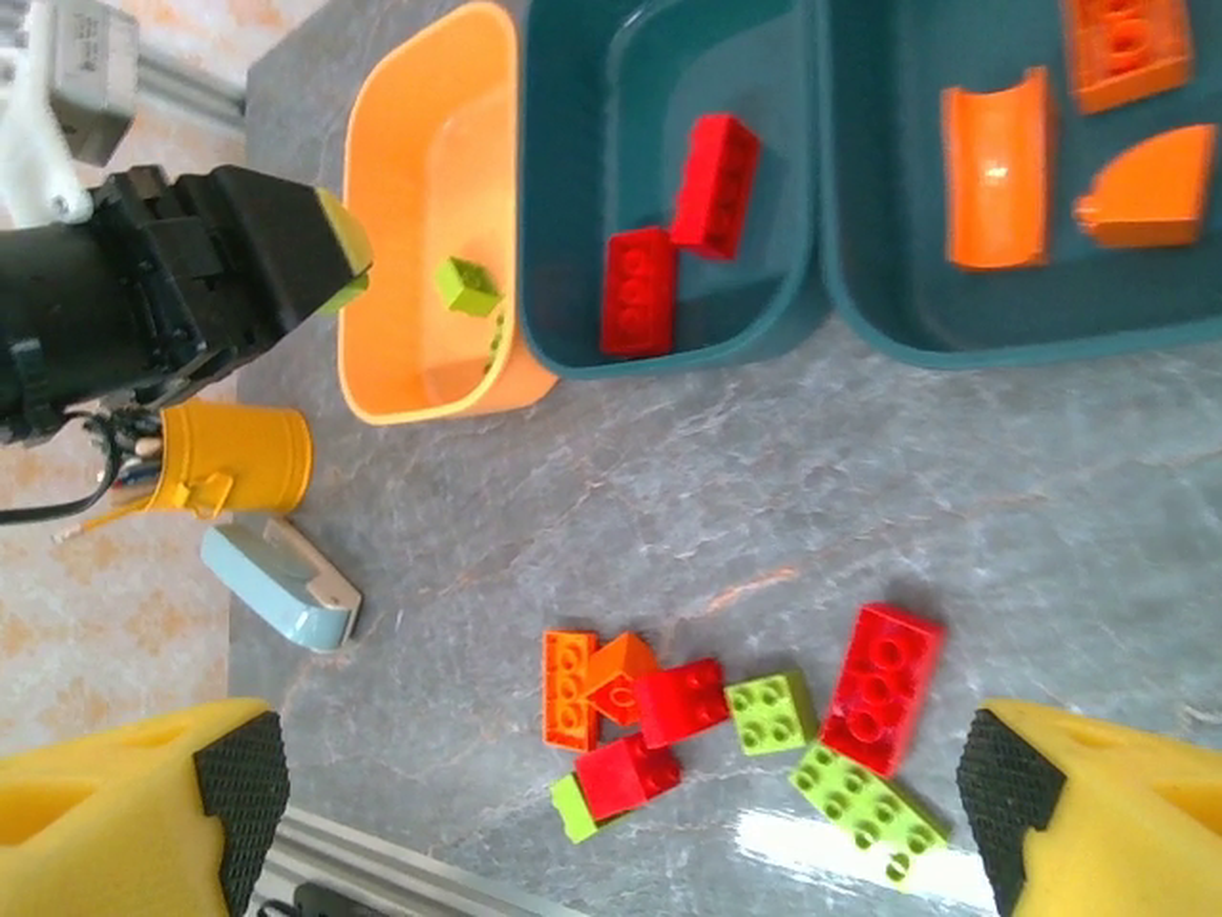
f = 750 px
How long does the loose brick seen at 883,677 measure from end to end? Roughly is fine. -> Around 7 cm.
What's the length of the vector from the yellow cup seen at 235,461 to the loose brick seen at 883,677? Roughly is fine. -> Around 49 cm.
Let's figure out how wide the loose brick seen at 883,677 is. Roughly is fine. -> Around 3 cm.
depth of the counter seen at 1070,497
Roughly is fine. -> Around 29 cm.
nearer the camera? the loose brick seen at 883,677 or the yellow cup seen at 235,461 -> The loose brick.
